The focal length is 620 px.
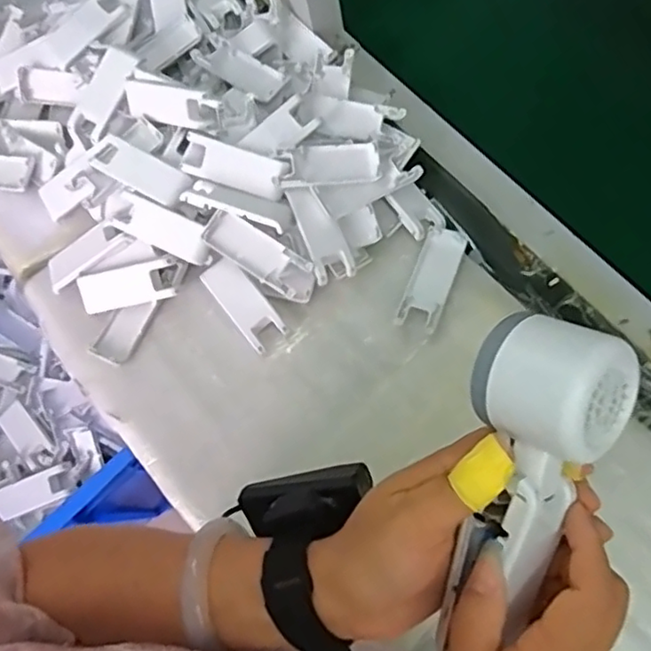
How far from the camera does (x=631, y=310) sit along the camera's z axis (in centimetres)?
56.5

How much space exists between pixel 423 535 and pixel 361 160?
406 mm

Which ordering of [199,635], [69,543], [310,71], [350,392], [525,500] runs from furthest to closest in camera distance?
[310,71]
[350,392]
[69,543]
[199,635]
[525,500]

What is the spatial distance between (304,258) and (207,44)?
0.272 m

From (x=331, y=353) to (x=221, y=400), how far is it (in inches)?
4.43

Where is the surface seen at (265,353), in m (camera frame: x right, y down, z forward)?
(-0.057, 0.026, 0.592)

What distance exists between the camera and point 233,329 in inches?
23.63

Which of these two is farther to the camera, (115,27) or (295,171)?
(115,27)

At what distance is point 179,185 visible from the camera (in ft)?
1.965

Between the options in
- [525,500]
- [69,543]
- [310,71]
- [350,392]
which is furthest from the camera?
[310,71]

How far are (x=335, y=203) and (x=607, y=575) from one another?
40.2 cm

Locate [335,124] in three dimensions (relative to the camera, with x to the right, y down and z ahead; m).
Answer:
(0.010, -0.198, 0.613)

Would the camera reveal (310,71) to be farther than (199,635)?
Yes

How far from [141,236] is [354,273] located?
212mm

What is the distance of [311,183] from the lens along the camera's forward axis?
23.07 inches

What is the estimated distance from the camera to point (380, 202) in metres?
0.598

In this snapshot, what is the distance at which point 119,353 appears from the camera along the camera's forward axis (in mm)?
606

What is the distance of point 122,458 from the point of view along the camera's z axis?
63.1 centimetres

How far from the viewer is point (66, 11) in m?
0.704

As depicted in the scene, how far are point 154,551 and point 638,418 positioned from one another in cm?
40.7

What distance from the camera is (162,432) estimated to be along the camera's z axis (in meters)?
0.587

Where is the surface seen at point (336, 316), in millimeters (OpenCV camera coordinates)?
(10, -9, 590)

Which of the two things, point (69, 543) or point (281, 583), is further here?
point (69, 543)
